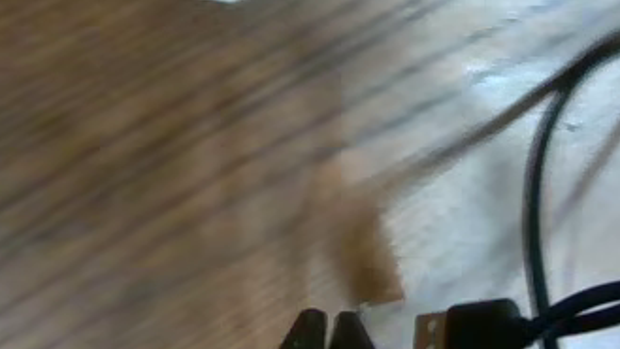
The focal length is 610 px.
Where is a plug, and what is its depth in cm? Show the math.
Position in the image: (464, 338)
Edge pixels: (416, 337), (527, 333)
Size in pixels = sqrt((527 - 416)**2 + (337 - 333)**2) = 111 px
Physical size ~ 2.8 cm
Depth = focal length * physical size / size in pixels = 610 * 2.8 / 111 = 15.4 cm
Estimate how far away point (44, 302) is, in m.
0.108
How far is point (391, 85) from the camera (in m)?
0.129
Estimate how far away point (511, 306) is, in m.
0.158
